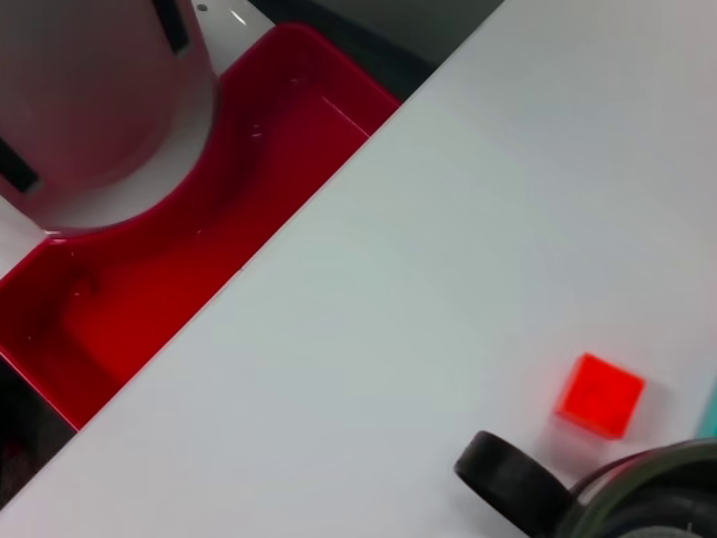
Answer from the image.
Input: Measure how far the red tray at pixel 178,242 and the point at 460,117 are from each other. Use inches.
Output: 21.5 inches
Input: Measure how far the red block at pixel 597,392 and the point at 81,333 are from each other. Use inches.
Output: 23.8 inches
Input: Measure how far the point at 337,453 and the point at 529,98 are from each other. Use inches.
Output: 4.3 inches
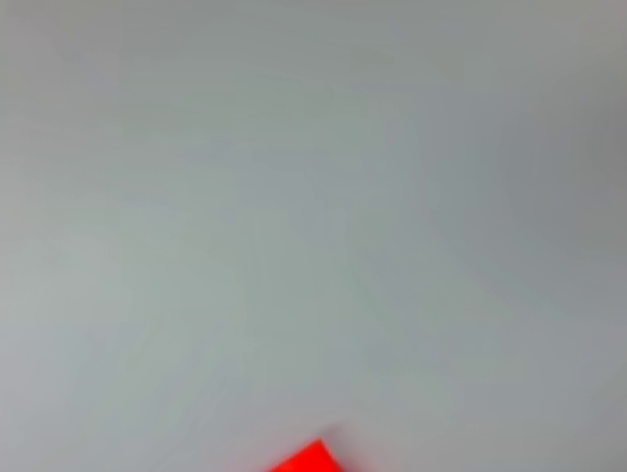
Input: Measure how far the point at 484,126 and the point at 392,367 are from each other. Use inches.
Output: 3.1 inches
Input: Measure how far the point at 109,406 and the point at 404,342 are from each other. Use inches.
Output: 3.4 inches
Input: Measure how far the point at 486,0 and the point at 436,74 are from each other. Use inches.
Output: 1.1 inches
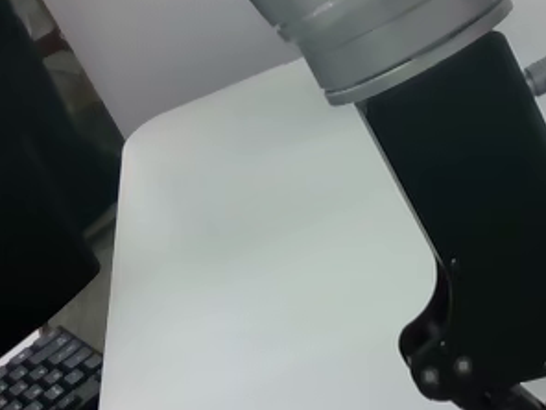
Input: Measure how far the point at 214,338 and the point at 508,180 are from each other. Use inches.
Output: 10.8 inches
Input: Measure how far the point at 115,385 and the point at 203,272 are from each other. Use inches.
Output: 3.0 inches
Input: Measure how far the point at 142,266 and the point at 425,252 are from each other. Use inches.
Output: 6.5 inches
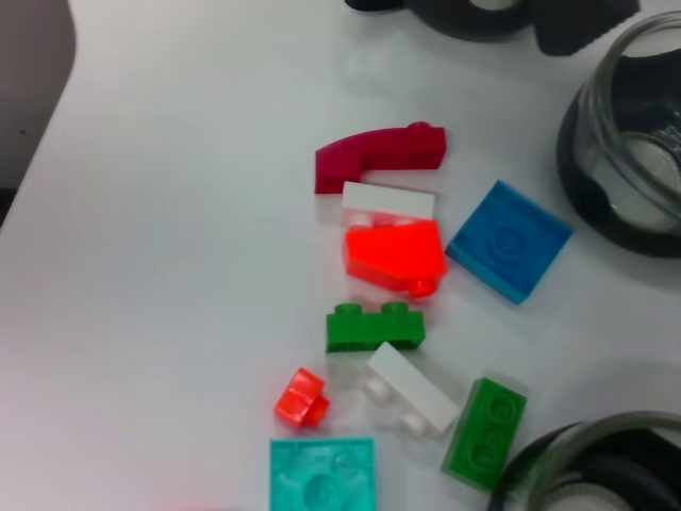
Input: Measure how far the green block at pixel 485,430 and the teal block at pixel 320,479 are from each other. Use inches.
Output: 2.1 inches
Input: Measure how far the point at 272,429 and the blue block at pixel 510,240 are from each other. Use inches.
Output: 4.0 inches
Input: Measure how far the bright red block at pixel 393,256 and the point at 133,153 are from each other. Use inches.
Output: 4.0 inches
